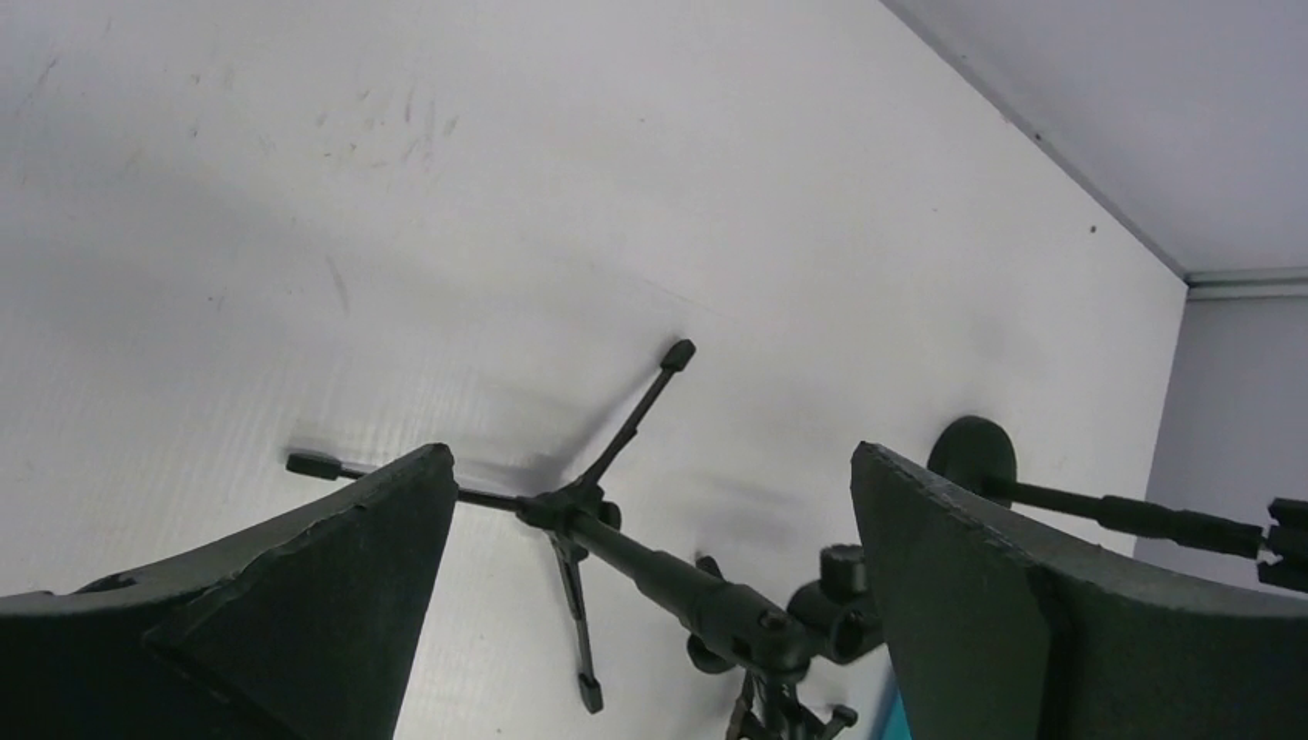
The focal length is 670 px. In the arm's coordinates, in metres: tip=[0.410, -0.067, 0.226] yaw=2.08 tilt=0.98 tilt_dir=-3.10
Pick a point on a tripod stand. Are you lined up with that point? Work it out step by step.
Tripod stand: at (756, 635)
Spot straight below the gripper: (423, 401)
Error right in the image ≈ 0.052 m
Error up in the image ≈ -0.061 m
Image right, in the arm's axes = (cos(yaw), sin(yaw)) = (cos(2.08), sin(2.08)) = (-0.487, 0.873)
Image up, in the arm's axes = (-sin(yaw), cos(yaw)) = (-0.873, -0.487)
Move = error right · image right + error up · image up = 0.052 · (-0.487, 0.873) + (-0.061) · (-0.873, -0.487) = (0.028, 0.075) m
Target = tip + move = (0.410, -0.067) + (0.028, 0.075) = (0.438, 0.008) m
Distance to move = √(0.028² + 0.075²) = 0.080 m
Lined up (within 0.02 m)? 0.080 ≥ 0.02, so no
